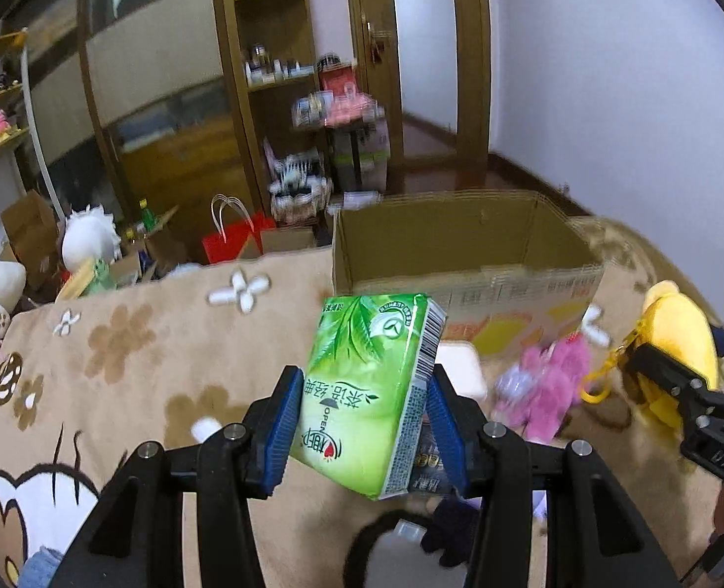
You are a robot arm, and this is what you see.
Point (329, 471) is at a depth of 9.2 cm.
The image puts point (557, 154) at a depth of 131.6 cm.
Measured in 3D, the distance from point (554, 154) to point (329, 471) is 187.0 cm.
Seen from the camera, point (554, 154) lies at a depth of 133.8 cm.
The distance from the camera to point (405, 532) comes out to 17.0 cm.
